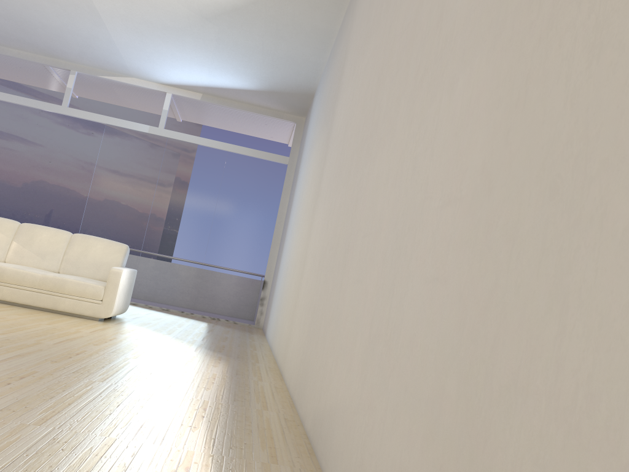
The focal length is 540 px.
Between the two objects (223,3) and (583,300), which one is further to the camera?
(223,3)

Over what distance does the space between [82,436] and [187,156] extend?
7333 millimetres

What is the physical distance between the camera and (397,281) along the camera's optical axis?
64.5 inches

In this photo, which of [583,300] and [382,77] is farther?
[382,77]

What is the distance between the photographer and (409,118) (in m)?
1.92

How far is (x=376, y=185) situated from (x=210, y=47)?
5.59m

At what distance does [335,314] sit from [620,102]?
75.4 inches

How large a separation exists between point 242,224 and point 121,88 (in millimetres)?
3169

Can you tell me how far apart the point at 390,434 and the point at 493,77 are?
2.99ft

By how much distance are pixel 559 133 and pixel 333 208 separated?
98.8 inches

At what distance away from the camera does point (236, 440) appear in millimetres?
2318

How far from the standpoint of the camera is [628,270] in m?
0.66

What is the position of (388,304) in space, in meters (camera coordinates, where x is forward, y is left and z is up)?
(1.69, -0.23, -0.21)

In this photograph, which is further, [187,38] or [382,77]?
[187,38]

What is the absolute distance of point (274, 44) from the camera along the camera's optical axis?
6669mm

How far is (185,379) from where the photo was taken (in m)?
3.42

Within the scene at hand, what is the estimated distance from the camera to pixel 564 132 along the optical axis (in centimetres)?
87

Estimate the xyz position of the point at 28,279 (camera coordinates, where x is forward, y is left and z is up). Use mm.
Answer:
(5444, 2858, -433)

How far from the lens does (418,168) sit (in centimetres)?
167

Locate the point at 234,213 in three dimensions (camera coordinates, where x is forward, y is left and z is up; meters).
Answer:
(8.94, 1.31, 0.37)

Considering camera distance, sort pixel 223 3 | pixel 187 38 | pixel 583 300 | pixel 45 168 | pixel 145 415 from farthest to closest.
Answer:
1. pixel 45 168
2. pixel 187 38
3. pixel 223 3
4. pixel 145 415
5. pixel 583 300

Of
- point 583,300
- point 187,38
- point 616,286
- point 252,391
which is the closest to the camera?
point 616,286

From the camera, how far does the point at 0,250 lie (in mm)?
5974
